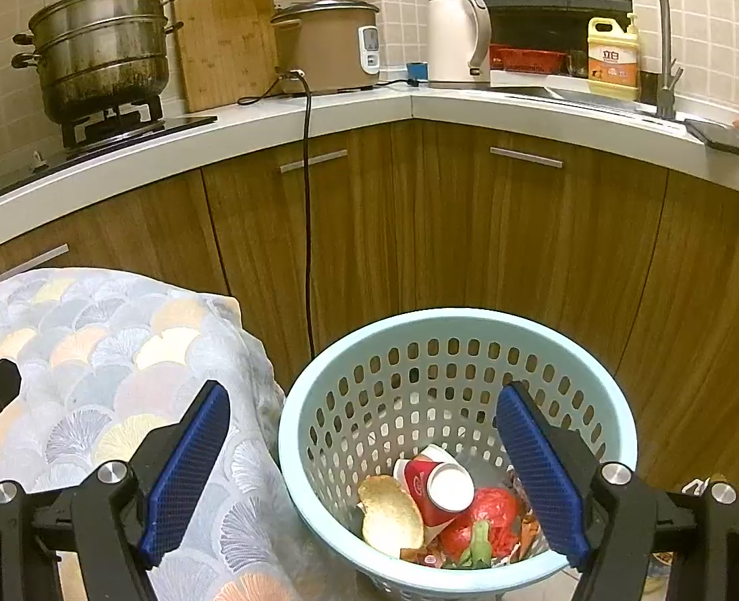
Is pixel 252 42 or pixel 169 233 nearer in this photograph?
pixel 169 233

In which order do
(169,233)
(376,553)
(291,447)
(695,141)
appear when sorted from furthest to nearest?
(169,233), (695,141), (291,447), (376,553)

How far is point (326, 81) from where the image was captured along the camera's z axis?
2.867ft

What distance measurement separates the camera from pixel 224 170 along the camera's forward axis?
0.590 metres

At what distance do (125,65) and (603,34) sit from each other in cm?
111.0

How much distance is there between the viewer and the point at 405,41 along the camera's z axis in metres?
1.177

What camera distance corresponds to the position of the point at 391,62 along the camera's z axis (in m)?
1.182

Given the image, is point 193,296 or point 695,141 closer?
point 193,296

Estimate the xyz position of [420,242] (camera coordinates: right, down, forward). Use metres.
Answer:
(0.117, -0.134, 0.949)

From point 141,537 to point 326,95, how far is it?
0.958m

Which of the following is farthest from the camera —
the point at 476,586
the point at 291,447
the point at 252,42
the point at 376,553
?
the point at 252,42

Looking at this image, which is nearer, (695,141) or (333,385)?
(333,385)

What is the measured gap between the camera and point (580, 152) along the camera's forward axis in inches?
22.53

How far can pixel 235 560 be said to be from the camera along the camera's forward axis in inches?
6.55

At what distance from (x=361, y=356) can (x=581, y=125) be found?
1.601 ft

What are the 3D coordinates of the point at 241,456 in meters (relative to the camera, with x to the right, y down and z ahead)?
(-0.073, 0.090, 0.220)

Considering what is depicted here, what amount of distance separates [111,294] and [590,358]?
45.8cm

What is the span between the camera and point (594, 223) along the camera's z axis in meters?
0.608

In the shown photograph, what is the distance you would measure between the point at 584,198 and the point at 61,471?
73.5 cm

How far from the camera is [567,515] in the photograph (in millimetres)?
70

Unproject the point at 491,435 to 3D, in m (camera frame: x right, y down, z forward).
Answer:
(0.138, 0.153, 0.441)

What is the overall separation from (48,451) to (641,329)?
794 mm

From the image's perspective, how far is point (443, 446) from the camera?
469mm
